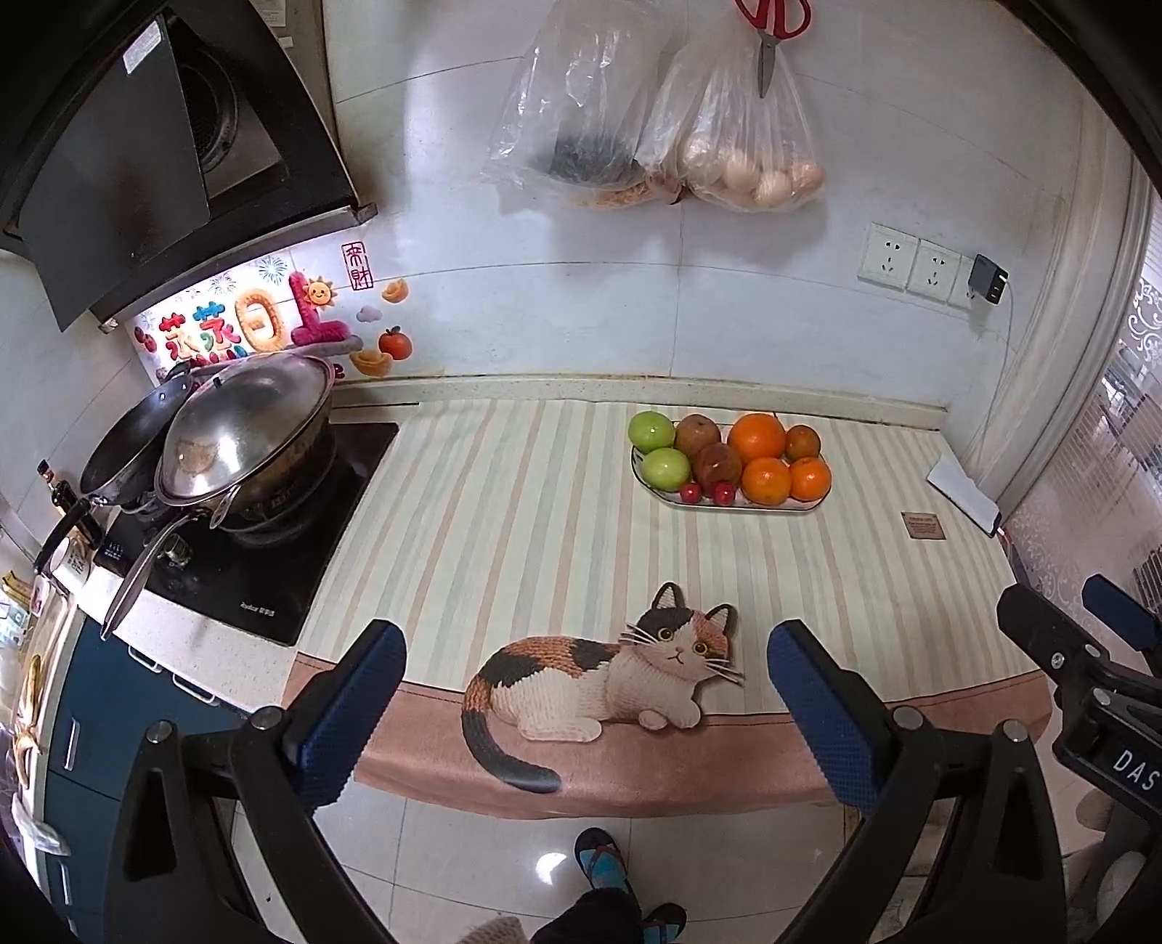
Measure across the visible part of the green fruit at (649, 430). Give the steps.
True span ≈ 6.0 cm
Endpoints: (629, 437), (673, 423)
Span in pixels = √((673 − 629)² + (437 − 423)²) = 46 px
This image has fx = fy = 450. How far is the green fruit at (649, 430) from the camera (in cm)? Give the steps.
Depth = focal length × true span / span in pixels = 450 × 6.0 / 46 = 58.7 cm
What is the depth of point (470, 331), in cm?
64.6
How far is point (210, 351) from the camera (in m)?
0.668
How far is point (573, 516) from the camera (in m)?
0.558
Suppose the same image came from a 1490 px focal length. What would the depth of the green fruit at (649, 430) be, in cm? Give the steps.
Depth = focal length × true span / span in pixels = 1490 × 6.0 / 46 = 194.3 cm
